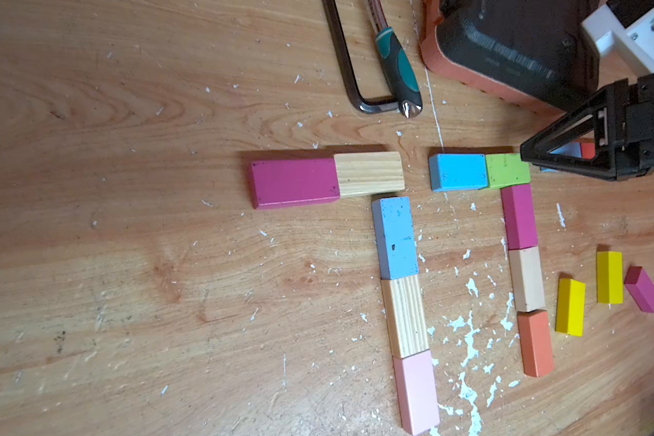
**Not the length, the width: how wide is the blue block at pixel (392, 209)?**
3.2 centimetres

